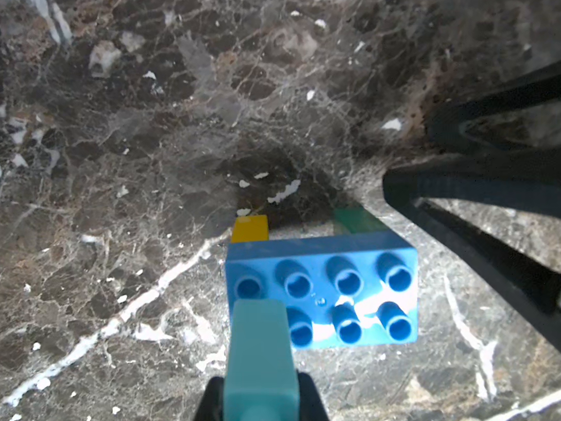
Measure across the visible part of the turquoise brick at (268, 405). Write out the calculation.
Real size ~ 1.5 cm
Endpoints: (223, 405), (299, 405)
Apparent size = 299 - 223 = 76 px
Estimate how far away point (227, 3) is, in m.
0.156
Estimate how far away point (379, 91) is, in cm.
16.1
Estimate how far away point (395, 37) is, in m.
0.157
